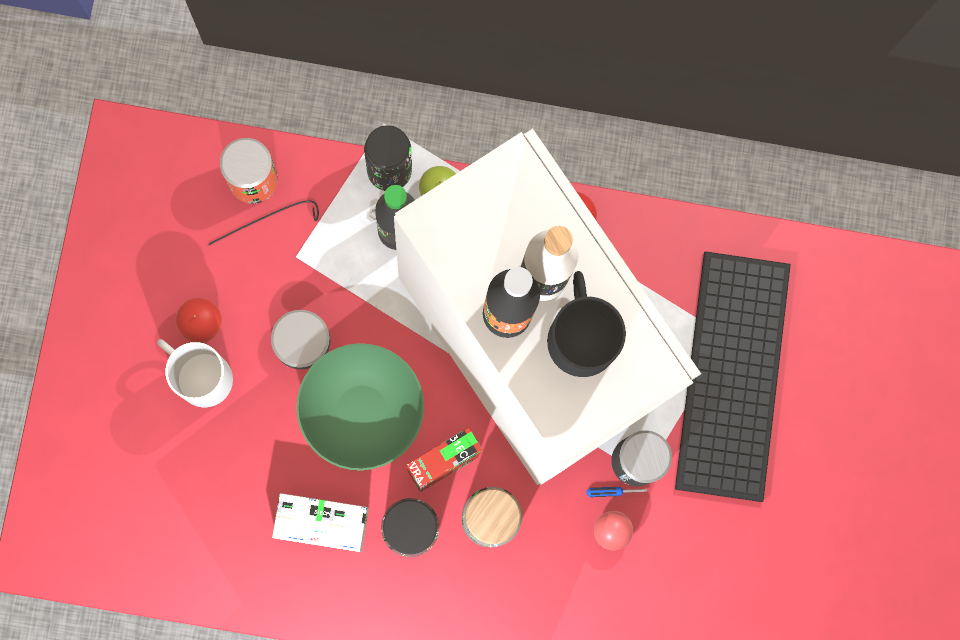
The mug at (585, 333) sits 1.97 m from the camera.
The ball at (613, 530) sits 2.32 m from the camera.
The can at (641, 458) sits 2.28 m from the camera.
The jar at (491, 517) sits 2.26 m from the camera.
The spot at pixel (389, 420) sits 2.38 m from the camera.
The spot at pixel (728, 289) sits 2.41 m from the camera.
